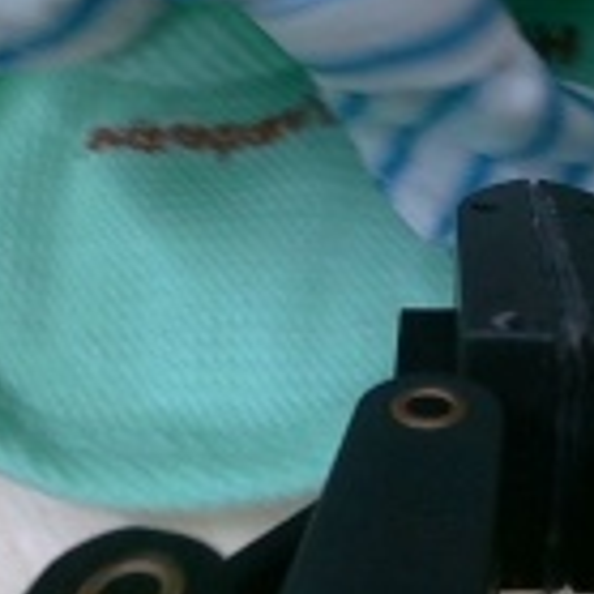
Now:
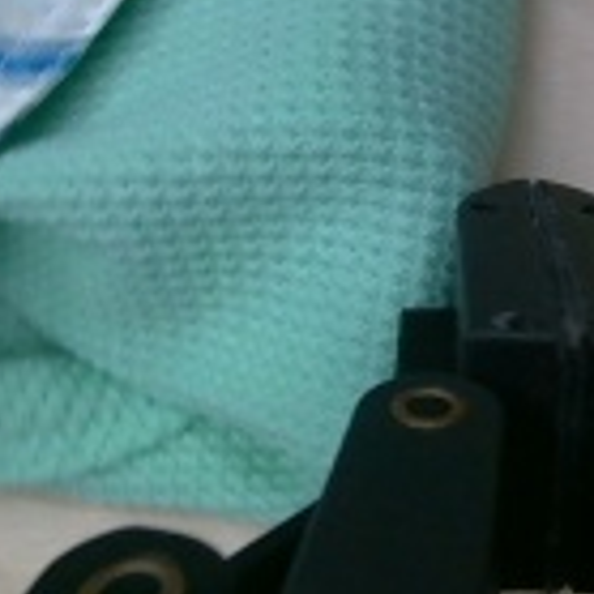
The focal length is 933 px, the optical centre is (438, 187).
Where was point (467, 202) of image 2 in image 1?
on the gripper
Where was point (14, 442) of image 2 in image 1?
hidden
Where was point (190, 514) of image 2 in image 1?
out of view
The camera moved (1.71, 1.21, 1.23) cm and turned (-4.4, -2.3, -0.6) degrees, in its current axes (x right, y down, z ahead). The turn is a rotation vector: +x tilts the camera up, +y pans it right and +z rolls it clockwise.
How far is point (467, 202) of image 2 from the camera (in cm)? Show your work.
In image 1: it moves with the camera, so can't triangulate
Depth by eye ≈ 9.4 cm
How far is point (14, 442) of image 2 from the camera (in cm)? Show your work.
In image 1: hidden, so can't triangulate
Depth by eye ≈ 9.5 cm
